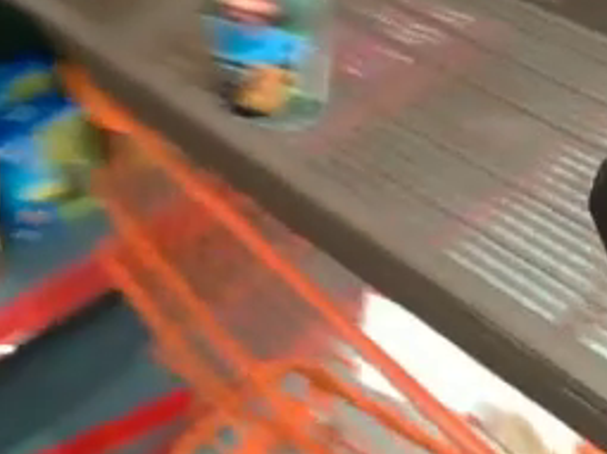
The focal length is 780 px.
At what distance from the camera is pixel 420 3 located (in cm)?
54.6

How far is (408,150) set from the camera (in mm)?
456

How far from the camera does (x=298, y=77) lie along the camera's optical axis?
45.4cm

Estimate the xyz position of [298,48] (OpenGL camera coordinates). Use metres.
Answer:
(-0.004, 0.101, -0.439)

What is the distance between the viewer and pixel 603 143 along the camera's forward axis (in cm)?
45.9

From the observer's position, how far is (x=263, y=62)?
44.1 cm

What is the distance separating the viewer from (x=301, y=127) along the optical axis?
0.468 m

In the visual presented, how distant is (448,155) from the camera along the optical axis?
0.454 metres

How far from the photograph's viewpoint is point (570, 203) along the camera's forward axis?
0.429m

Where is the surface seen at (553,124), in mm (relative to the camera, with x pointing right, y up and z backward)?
(147, 61, -470)

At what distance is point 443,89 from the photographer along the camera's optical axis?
0.490 m
